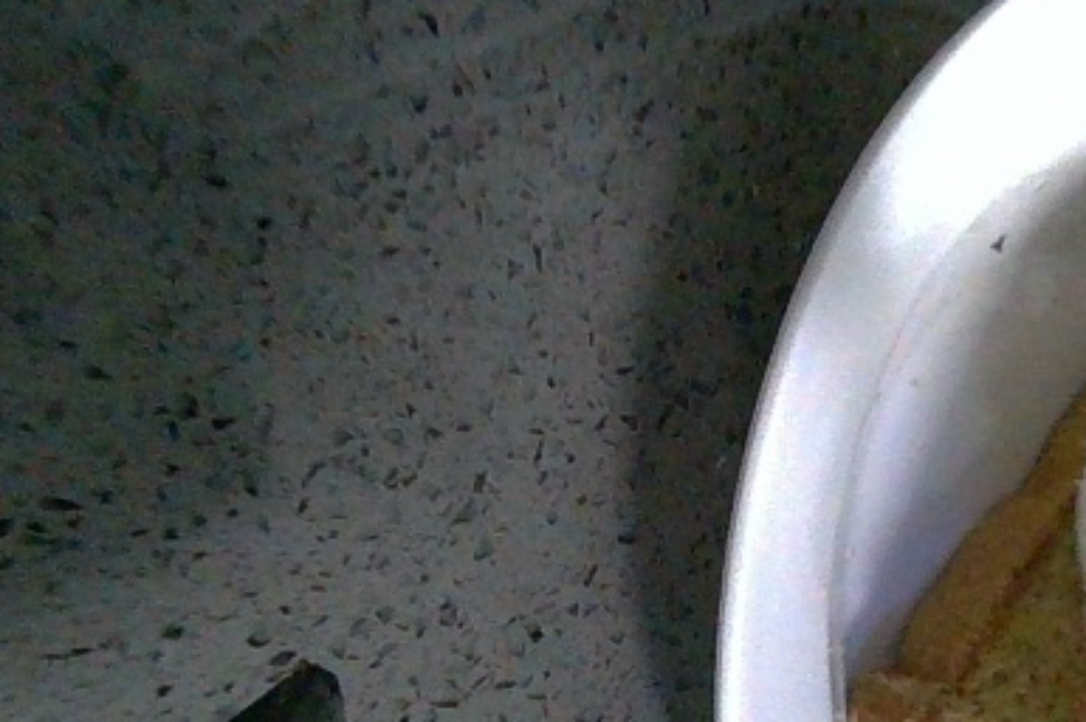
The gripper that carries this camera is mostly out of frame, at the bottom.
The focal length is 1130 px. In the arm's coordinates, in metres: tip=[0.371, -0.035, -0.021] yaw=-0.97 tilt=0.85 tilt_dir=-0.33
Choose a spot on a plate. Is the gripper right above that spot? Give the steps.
Plate: at (777, 627)
Where the gripper would land: (468, 618)
Error right in the picture ≈ 0.028 m
Error up in the picture ≈ 0.000 m
Picture right, in the arm's axes = (cos(yaw), sin(yaw)) = (cos(-0.97), sin(-0.97)) = (0.565, -0.825)
Picture up, in the arm's axes = (-sin(yaw), cos(yaw)) = (0.825, 0.565)
Move = error right * picture right + error up * picture up = 0.028 * (0.565, -0.825) + 0.000 * (0.825, 0.565) = (0.016, -0.023) m
Goal = tip + move = (0.371, -0.035) + (0.016, -0.023) = (0.387, -0.058) m
Length of the move = sqrt(0.016^2 + (-0.023)^2) = 0.028 m
Lined up (within 0.02 m)? 0.028 >= 0.02, so no
